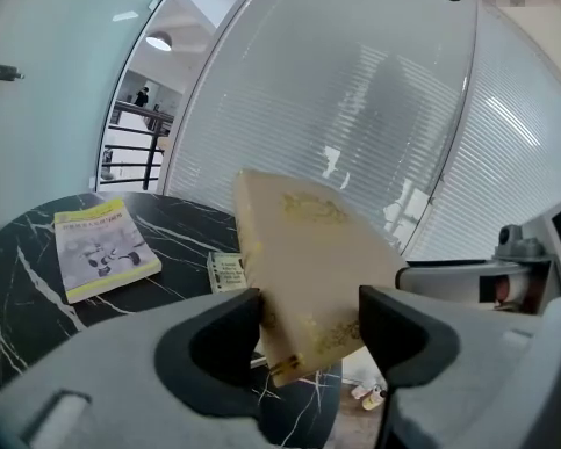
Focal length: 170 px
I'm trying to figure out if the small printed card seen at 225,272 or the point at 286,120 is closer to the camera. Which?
small printed card seen at 225,272
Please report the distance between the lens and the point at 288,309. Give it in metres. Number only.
0.095
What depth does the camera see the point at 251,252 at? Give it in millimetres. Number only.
117
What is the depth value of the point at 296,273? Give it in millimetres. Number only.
108
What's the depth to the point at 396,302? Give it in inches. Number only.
2.5
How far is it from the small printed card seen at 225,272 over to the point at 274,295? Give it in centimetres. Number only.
30.0
